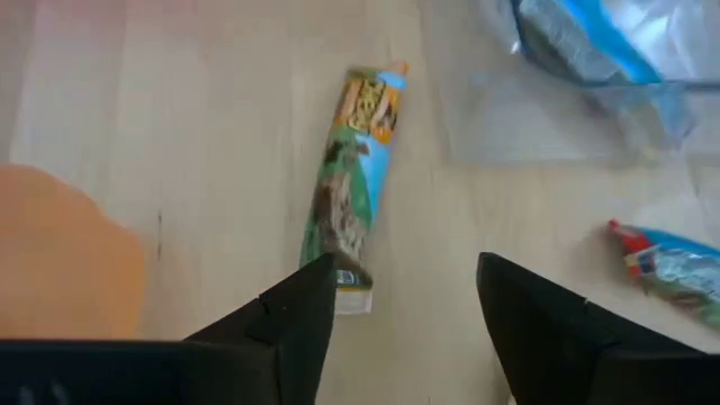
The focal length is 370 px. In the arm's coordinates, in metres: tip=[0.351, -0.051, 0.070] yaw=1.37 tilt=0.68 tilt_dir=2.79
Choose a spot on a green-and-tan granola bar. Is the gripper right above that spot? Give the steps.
Green-and-tan granola bar: pixel (354, 185)
Spot straight below the gripper: (371, 288)
Offset right in the image ≈ -0.009 m
Offset up in the image ≈ 0.047 m
Image right, in the arm's axes = (cos(yaw), sin(yaw)) = (cos(1.37), sin(1.37)) = (0.199, 0.980)
Image up, in the arm's axes = (-sin(yaw), cos(yaw)) = (-0.980, 0.199)
Move = offset right × image right + offset up × image up = -0.009 × (0.199, 0.980) + 0.047 × (-0.980, 0.199) = (-0.048, 0.001) m
New position = tip + move = (0.351, -0.051) + (-0.048, 0.001) = (0.303, -0.050) m
Length of the move = √((-0.048)² + 0.001²) = 0.048 m
Lined up (within 0.02 m)? 0.048 ≥ 0.02, so no
